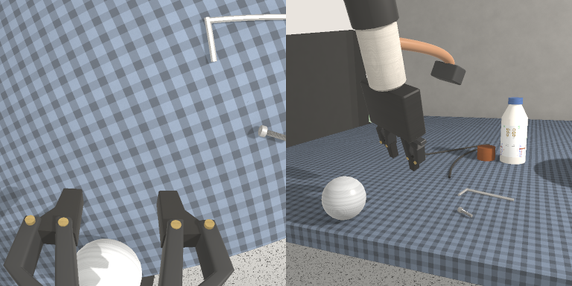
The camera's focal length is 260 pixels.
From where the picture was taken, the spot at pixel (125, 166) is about 191 mm away.
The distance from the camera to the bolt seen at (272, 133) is 163 mm.
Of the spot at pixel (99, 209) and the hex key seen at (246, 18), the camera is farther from the spot at pixel (99, 209).
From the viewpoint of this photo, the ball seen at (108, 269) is 164 mm away.
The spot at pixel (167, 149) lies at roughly 183 mm from the camera.
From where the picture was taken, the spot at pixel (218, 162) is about 180 mm away.
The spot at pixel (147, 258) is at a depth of 211 mm.
